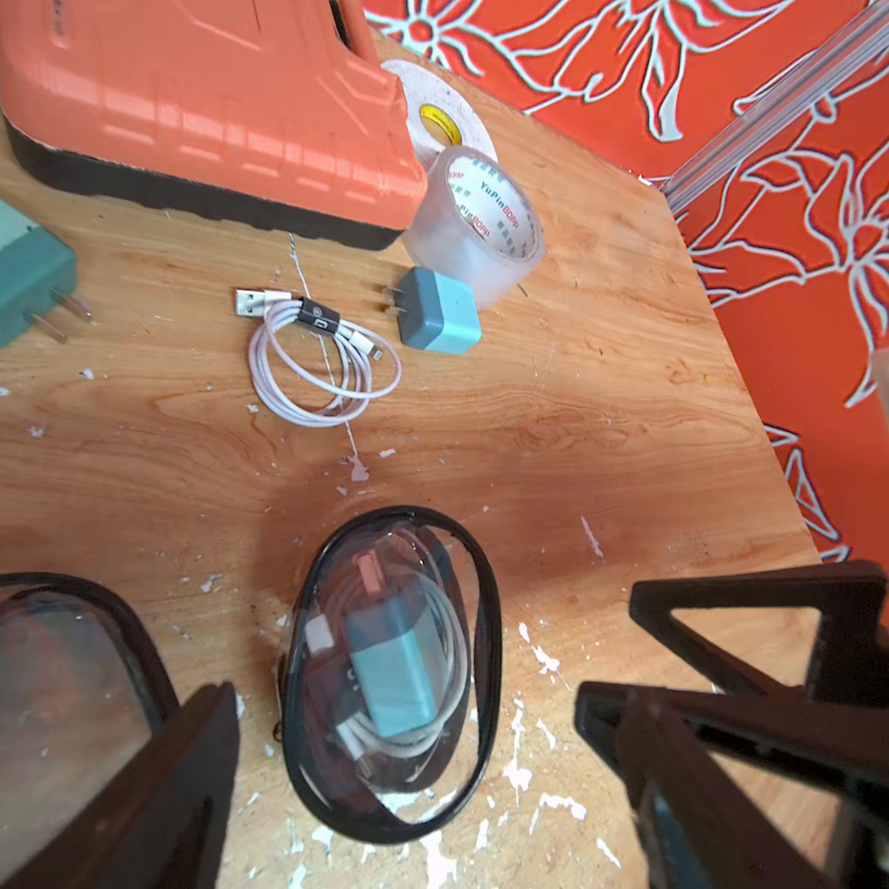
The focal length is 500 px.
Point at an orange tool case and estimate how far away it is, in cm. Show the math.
Position in the image: (222, 109)
Opposite edges: (7, 124), (405, 124)
Size in the image = 405 − 7 = 398 px
Physical size ≈ 18.0 cm
Distance from the camera = focal length × physical size / size in the image = 500 × 18.0 / 398 = 22.6 cm
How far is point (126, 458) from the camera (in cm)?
19.2
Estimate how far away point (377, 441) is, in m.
0.262
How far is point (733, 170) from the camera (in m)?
0.704
